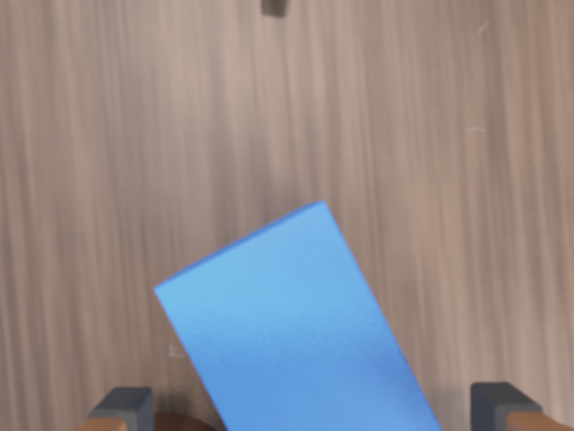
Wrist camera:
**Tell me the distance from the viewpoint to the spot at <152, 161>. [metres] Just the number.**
0.157

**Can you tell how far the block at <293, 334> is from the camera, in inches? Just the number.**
4.5

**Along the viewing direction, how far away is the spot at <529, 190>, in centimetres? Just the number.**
16.3

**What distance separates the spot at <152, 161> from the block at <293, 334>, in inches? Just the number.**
2.9

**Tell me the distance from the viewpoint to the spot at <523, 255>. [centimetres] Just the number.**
16.3

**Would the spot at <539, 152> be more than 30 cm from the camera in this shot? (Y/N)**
N

